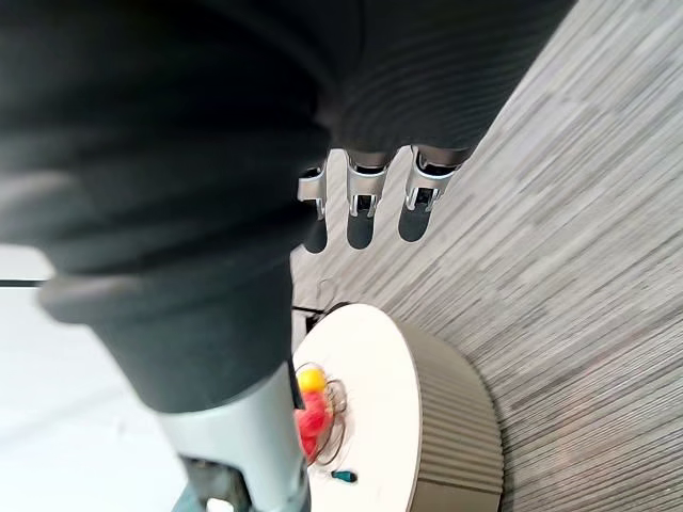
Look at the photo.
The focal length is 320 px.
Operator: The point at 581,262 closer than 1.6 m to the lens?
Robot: Yes
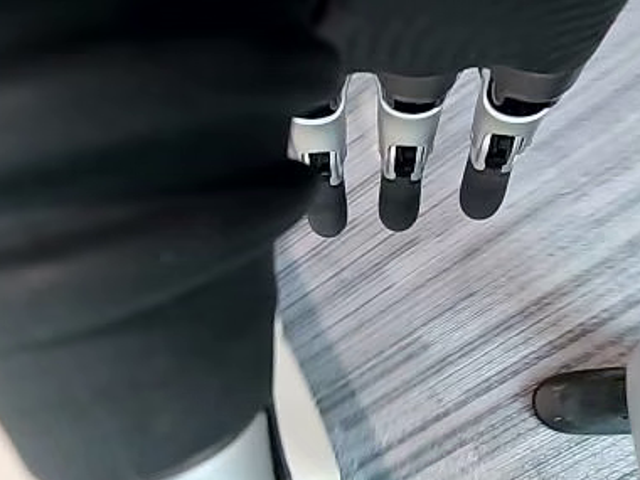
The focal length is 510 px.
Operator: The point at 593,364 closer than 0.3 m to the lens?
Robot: No
